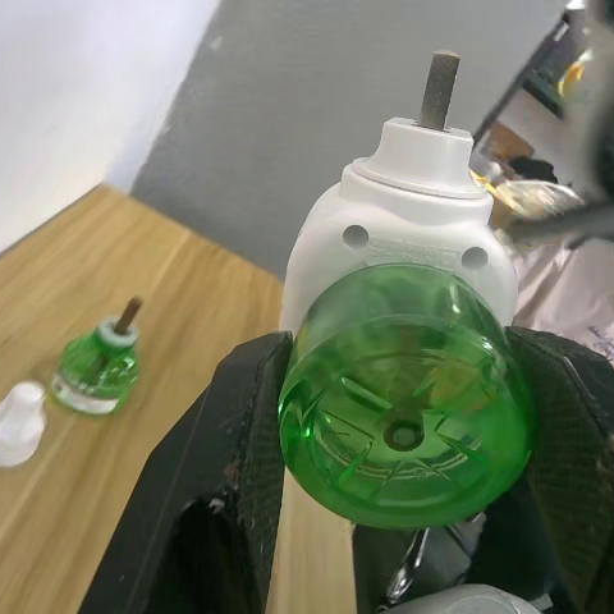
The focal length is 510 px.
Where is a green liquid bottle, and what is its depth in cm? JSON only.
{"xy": [408, 425], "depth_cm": 8.1}
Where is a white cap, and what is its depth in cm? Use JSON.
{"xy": [8, 435], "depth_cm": 23.4}
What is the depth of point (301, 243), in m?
0.104
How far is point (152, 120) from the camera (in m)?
0.590
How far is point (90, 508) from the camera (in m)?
0.249
